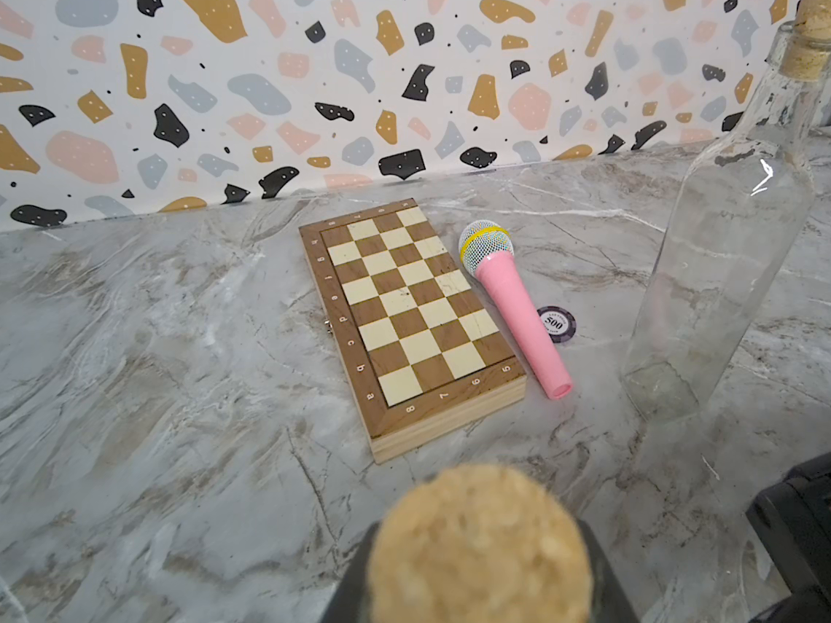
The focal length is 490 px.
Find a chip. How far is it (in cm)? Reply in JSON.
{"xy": [555, 322], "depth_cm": 43.8}
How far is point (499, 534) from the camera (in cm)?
7.3
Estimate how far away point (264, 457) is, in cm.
34.6
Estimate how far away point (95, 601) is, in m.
0.283
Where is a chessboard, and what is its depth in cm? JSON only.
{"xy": [411, 329], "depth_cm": 39.0}
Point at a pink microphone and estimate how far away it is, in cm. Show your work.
Pixel: (514, 307)
Opposite edges: (474, 221), (550, 398)
Apparent size = √((550 - 474)² + (398 - 221)²) = 193 px
Physical size ≈ 16.4 cm
Distance from the camera = focal length × physical size / apparent size = 490 × 16.4 / 193 = 41.6 cm
